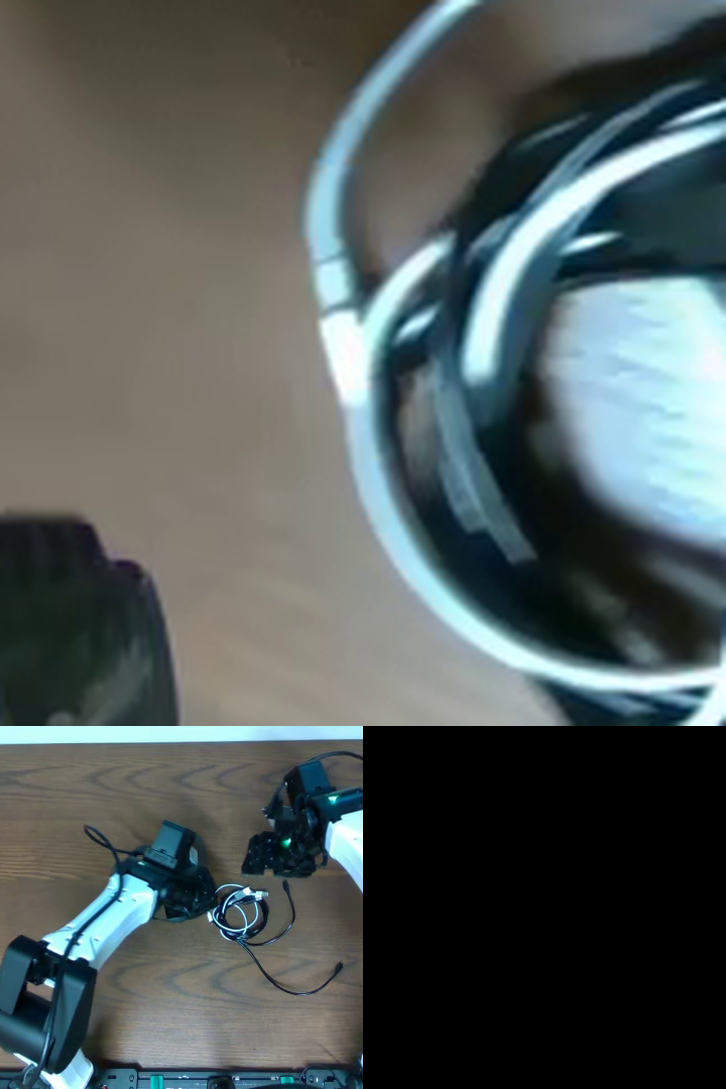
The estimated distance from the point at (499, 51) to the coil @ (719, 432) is 2.6 inches.
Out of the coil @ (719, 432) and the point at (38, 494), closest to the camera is the coil @ (719, 432).
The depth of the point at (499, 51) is 8.1 inches.
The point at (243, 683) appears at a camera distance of 12.0 inches.
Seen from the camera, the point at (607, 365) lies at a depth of 8.7 inches.
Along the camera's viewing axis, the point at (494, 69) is 8.2 inches out.
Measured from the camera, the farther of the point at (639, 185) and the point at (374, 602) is the point at (374, 602).
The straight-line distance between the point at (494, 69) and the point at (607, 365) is 1.9 inches.
